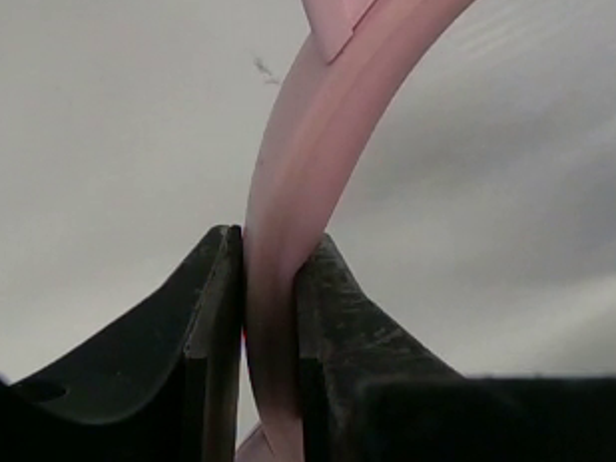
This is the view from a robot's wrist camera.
Q: How far away from the viewer does the surface at (601, 243) sit, in centimeters?
A: 28.2
Q: Depth reading at the surface at (409, 317), in centimeters?
A: 29.5
Q: Estimate the camera's range to the surface at (38, 301). Measure in centimeters.
A: 30.2
Q: Say which is more distant from the camera: the surface at (128, 222) or the surface at (357, 146).
A: surface at (128, 222)
Q: Camera distance of the surface at (156, 164), in centimeters?
A: 28.4
